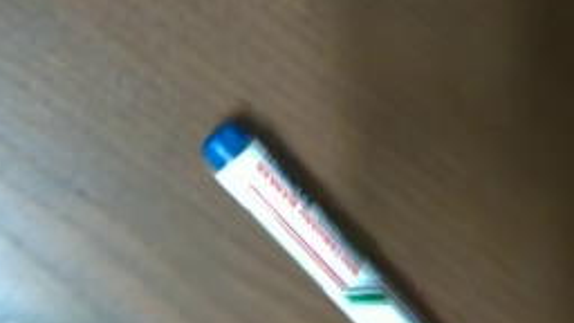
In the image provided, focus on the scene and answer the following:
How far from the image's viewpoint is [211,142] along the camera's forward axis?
208 mm

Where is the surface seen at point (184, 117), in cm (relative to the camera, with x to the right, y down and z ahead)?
(-3.0, -1.3, 21.7)

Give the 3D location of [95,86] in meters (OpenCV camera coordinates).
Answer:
(-0.055, -0.022, 0.212)

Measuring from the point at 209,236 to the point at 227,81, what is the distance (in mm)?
47

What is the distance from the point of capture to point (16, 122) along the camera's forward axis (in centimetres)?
21.0

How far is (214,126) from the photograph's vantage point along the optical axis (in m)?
0.22

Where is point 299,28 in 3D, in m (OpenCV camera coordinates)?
(0.004, -0.040, 0.220)

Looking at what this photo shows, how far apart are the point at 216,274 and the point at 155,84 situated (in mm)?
60

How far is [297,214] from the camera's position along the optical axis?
0.21 m

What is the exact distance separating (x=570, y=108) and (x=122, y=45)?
5.68 inches

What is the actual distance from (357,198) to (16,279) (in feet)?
0.34

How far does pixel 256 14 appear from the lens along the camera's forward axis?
21.8 cm

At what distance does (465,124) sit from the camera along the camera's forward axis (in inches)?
9.12

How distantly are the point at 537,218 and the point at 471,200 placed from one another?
0.96 inches

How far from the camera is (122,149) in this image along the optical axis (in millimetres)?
215

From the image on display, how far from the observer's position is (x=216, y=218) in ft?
0.73

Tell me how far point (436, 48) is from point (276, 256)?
0.08m

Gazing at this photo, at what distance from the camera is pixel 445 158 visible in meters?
0.23
